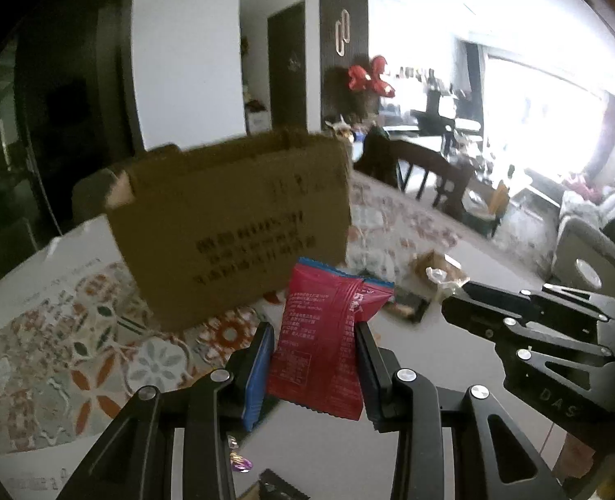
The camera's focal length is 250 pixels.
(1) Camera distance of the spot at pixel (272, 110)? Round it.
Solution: 3.16 meters.
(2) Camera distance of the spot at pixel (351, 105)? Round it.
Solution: 2.48 meters.
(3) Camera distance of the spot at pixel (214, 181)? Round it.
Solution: 0.18 meters.
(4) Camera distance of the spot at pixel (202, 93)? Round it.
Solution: 1.09 meters.
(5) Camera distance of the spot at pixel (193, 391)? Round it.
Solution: 0.07 meters.
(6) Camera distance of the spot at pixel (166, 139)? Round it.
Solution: 1.12 meters.
